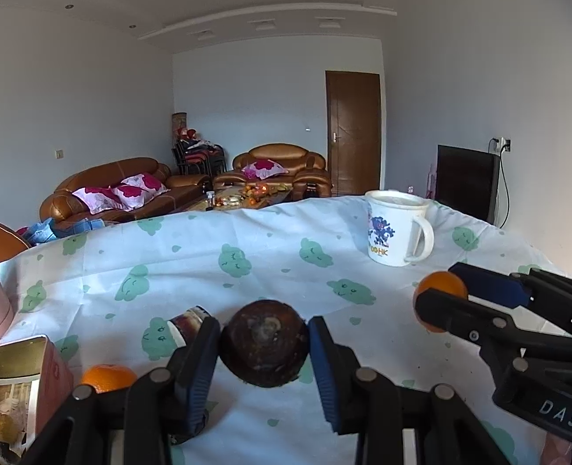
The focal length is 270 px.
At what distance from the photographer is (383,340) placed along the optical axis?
227 mm

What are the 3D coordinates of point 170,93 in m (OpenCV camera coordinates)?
(-1.934, -2.488, 3.936)

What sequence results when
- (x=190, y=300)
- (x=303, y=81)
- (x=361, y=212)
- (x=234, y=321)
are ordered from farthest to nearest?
(x=303, y=81) > (x=361, y=212) > (x=190, y=300) > (x=234, y=321)

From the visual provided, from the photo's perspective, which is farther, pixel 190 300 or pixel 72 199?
pixel 72 199

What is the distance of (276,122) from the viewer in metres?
4.073

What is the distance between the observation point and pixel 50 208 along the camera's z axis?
1.700 m

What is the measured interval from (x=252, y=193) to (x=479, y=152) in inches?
65.47

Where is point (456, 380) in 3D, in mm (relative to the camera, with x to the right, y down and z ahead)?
(150, 121, 169)

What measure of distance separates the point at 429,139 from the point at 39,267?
3.205 metres

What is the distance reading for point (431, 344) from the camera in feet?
0.708

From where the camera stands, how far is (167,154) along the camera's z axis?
13.141ft

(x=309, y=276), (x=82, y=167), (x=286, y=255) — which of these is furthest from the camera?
(x=82, y=167)

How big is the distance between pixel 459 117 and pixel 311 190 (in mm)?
1969

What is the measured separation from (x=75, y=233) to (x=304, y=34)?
14.007 ft

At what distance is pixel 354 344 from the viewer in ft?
0.738

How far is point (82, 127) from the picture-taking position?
2.210 metres

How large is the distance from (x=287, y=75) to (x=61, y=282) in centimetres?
440.7

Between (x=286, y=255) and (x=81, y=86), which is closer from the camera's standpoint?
(x=286, y=255)

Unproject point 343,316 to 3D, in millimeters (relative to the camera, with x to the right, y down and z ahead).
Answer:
(60, 85, 264)

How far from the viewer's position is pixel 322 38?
11.607 ft

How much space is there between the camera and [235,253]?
1.276 ft
